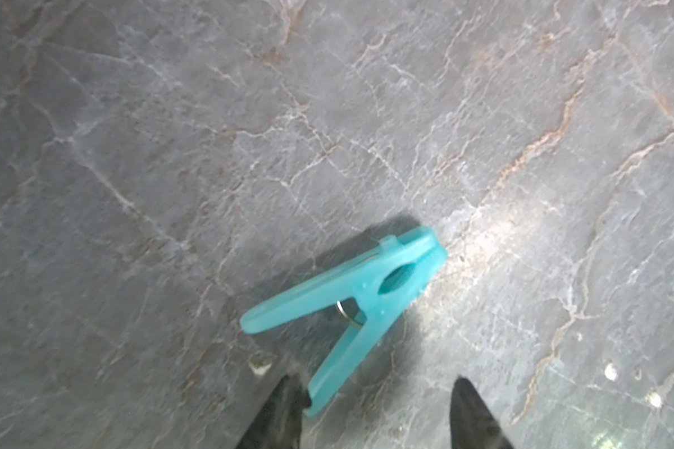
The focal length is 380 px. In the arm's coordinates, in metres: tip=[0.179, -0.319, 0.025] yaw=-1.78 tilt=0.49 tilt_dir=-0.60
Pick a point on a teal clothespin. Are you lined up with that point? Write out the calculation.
Teal clothespin: pixel (370, 282)
Where the gripper would land: (360, 363)
Error right in the picture: about 0.001 m
Error up in the picture: about 0.025 m
Picture right, in the arm's axes = (cos(yaw), sin(yaw)) = (cos(-1.78), sin(-1.78)) = (-0.208, -0.978)
Picture up, in the arm's axes = (-sin(yaw), cos(yaw)) = (0.978, -0.208)
Move = error right * picture right + error up * picture up = 0.001 * (-0.208, -0.978) + 0.025 * (0.978, -0.208) = (0.024, -0.006) m
Target = tip + move = (0.179, -0.319) + (0.024, -0.006) = (0.203, -0.325) m
Length of the move = sqrt(0.024^2 + (-0.006)^2) = 0.025 m
Lined up (within 0.02 m)? 0.025 >= 0.02, so no
